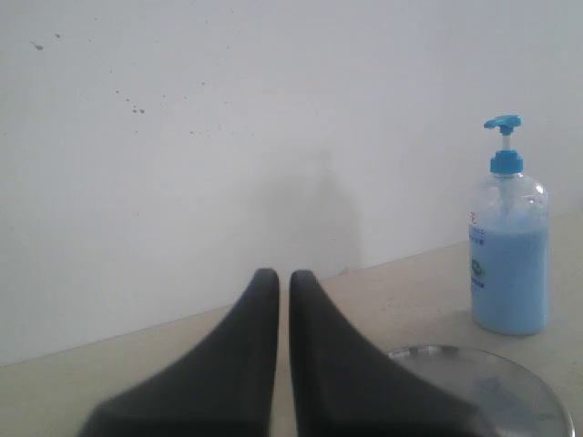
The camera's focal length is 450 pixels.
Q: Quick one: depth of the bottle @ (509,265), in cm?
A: 44.9
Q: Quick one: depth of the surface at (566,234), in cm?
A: 69.3
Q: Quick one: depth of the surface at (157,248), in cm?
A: 56.9
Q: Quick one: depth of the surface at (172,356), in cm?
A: 52.0
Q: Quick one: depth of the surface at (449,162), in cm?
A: 68.0
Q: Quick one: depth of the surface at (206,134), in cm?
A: 54.7
